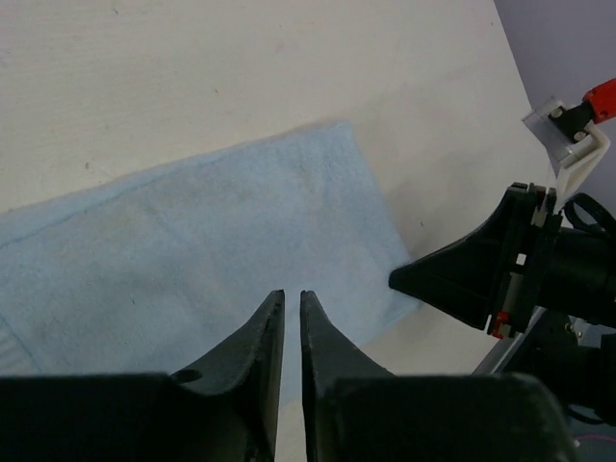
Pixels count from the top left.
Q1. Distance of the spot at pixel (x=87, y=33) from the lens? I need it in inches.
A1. About 8.9 inches

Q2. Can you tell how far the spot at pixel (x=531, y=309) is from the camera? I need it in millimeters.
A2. About 235 millimeters

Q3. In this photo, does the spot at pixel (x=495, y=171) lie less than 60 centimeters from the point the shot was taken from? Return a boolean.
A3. True

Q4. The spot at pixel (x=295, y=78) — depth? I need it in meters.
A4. About 0.306 meters

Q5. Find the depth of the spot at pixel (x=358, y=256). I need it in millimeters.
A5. About 318 millimeters

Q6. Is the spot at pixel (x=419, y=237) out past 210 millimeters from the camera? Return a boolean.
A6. True

